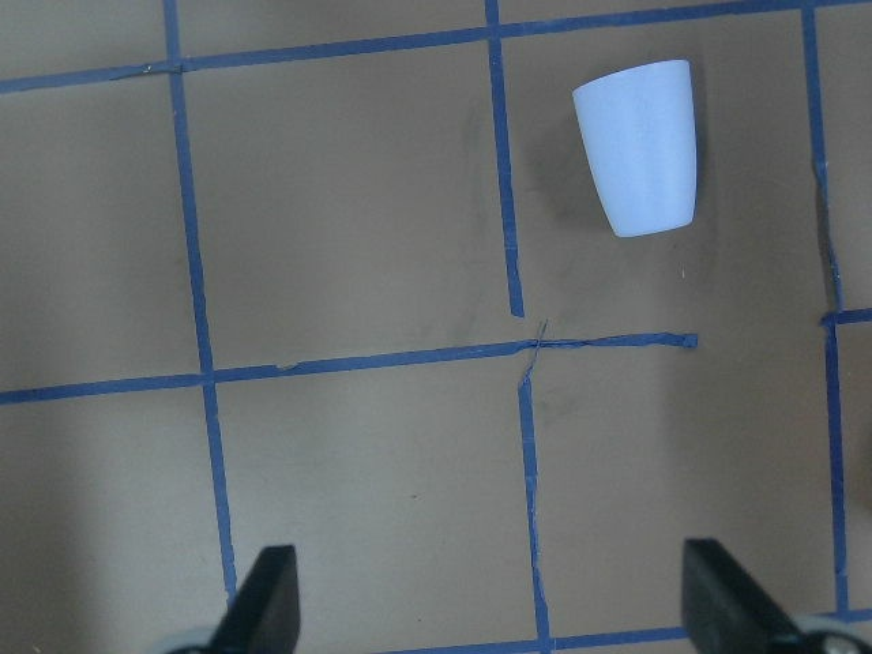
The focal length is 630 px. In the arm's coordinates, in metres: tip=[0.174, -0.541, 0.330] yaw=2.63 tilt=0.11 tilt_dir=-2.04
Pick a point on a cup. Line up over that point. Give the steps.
Cup: at (634, 112)
Going straight down, the gripper lands at: (460, 405)
Offset right in the image ≈ 0.116 m
Offset up in the image ≈ 0.196 m
Image right, in the arm's axes = (cos(yaw), sin(yaw)) = (cos(2.63), sin(2.63)) = (-0.872, 0.490)
Image up, in the arm's axes = (-sin(yaw), cos(yaw)) = (-0.490, -0.872)
Move = offset right · image right + offset up · image up = 0.116 · (-0.872, 0.490) + 0.196 · (-0.490, -0.872) = (-0.197, -0.114) m
Goal = tip + move = (0.174, -0.541) + (-0.197, -0.114) = (-0.023, -0.655) m
Length of the move = √((-0.197)² + (-0.114)²) = 0.228 m
Already lined up (within 0.02 m)? 0.228 ≥ 0.02, so no
